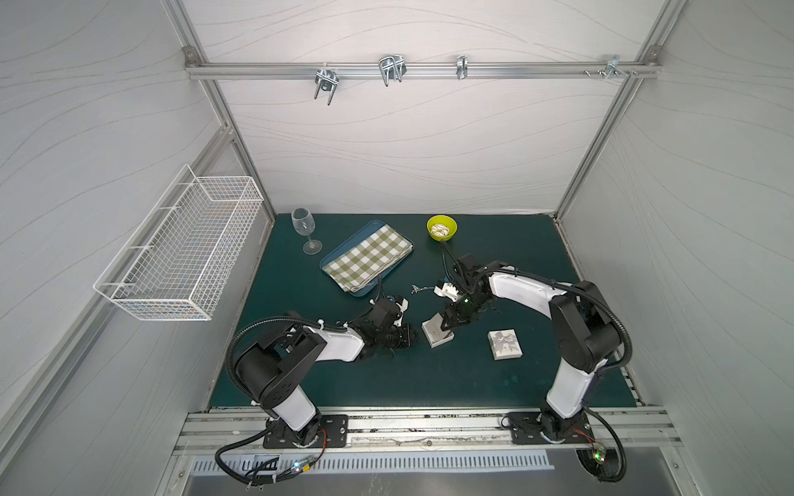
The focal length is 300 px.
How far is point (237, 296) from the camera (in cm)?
104.3
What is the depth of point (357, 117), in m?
0.94
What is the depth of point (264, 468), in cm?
73.1
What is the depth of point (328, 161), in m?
1.05
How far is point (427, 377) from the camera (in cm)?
85.3
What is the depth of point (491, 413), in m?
0.79
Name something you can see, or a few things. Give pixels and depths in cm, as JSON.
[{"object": "aluminium base rail", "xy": [374, 431], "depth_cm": 76.4}, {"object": "white wire basket", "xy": [180, 262], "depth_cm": 70.0}, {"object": "yellow-green plastic bowl", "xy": [450, 223], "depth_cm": 116.5}, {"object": "green checked cloth", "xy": [361, 265], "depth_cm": 107.7}, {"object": "white slotted cable duct", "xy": [254, 465], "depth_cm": 73.0}, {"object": "blue rectangular tray", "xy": [352, 243], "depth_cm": 114.1}]
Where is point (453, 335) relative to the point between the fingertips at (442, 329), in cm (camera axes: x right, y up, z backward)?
3.2, -2.0, -0.5
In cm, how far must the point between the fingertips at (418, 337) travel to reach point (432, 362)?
8.0
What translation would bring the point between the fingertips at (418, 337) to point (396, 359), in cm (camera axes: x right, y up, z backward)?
-6.3, -5.0, 3.6
